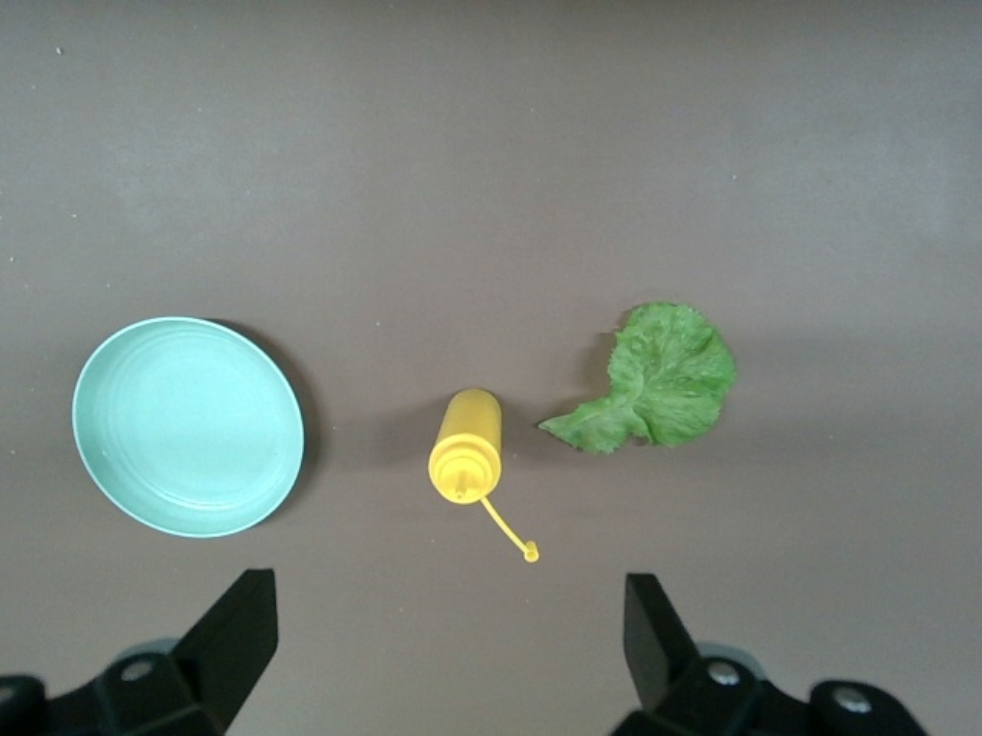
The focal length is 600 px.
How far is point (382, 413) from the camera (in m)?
0.523
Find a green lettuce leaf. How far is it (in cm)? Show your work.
Location: (669, 368)
Edge pixels: (603, 452), (708, 324)
Apparent span = √((708 - 603)² + (452 - 324)²) = 166 px
Real span ≈ 14.0 cm
Depth = focal length · real span / apparent span = 600 · 14.0 / 166 = 50.6 cm
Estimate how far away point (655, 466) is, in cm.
53.0
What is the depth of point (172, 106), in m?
0.470
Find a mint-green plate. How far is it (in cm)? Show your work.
Location: (186, 414)
Edge pixels: (74, 427), (303, 427)
Apparent span = 303 - 74 = 229 px
Real span ≈ 19.6 cm
Depth = focal length · real span / apparent span = 600 · 19.6 / 229 = 51.4 cm
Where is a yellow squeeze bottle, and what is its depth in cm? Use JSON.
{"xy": [465, 459], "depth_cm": 37.4}
